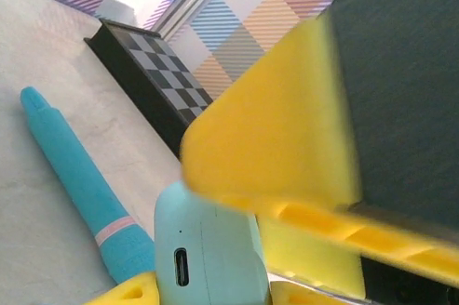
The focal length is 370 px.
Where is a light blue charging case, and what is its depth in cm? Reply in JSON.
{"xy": [210, 268], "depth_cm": 8.2}
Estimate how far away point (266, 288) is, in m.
0.080
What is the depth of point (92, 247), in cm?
31.8
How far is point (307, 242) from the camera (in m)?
0.134
